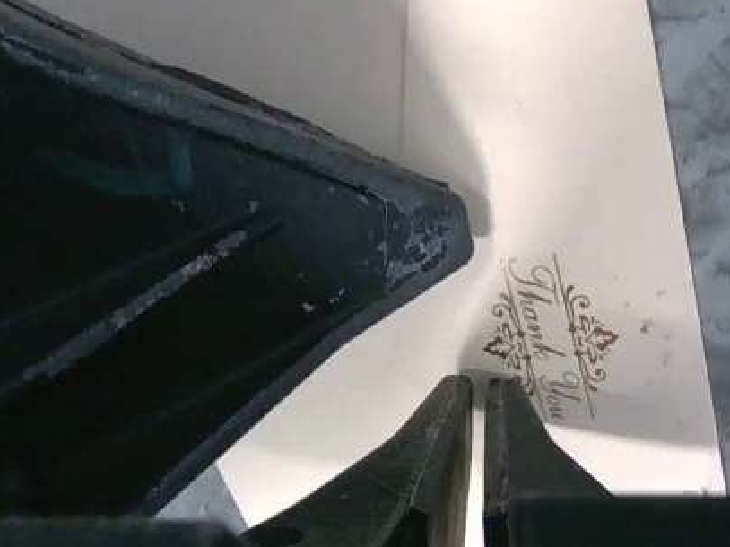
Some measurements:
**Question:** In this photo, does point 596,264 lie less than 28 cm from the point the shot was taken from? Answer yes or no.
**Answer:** Yes.

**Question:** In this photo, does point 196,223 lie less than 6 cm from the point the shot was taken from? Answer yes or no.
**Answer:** No.

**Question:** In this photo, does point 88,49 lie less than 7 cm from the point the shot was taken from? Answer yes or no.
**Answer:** No.

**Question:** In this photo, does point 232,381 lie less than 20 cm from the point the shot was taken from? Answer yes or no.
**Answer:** Yes.

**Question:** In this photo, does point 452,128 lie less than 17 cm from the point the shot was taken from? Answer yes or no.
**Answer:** Yes.

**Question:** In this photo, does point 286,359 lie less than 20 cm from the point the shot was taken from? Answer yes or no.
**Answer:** Yes.

